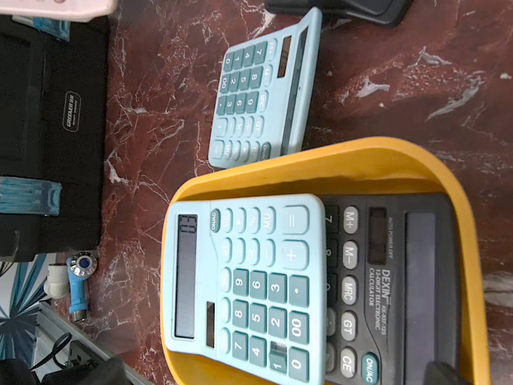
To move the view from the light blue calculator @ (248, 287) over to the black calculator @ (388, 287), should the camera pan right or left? right
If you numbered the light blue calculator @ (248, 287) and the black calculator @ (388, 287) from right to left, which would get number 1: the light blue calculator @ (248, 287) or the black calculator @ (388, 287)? the black calculator
